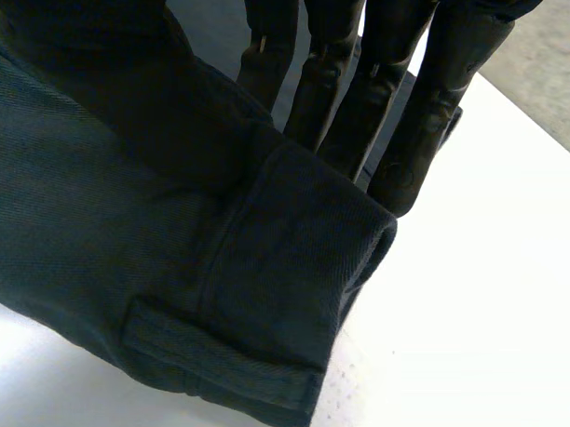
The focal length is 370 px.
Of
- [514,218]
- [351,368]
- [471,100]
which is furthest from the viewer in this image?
[471,100]

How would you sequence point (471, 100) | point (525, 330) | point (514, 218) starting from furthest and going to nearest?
point (471, 100), point (514, 218), point (525, 330)

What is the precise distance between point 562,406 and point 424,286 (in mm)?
93

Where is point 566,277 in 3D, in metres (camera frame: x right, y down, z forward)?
(0.216, 0.049, 0.283)

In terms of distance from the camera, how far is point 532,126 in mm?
513

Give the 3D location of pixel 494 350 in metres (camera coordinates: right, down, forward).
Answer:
(0.115, 0.075, 0.204)

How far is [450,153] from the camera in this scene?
32.2 cm

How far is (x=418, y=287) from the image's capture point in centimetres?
20.8

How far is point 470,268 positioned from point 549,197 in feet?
0.665

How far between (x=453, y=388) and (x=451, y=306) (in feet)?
0.152

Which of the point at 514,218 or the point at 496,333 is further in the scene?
the point at 514,218

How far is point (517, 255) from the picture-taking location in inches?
10.65

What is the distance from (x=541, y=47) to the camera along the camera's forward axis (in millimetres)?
517

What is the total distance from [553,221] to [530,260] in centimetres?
9.4

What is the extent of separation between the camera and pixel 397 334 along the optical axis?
0.184 meters

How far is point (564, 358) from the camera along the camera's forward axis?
0.732 ft

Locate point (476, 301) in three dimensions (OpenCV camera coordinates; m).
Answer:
(0.114, 0.053, 0.221)

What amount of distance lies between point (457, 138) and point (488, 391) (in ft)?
0.791

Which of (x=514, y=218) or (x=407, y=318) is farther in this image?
(x=514, y=218)

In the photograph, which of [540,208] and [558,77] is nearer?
[540,208]

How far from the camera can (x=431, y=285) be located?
0.214m

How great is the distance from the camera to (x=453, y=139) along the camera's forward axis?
0.346 m

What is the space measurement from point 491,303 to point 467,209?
79 mm
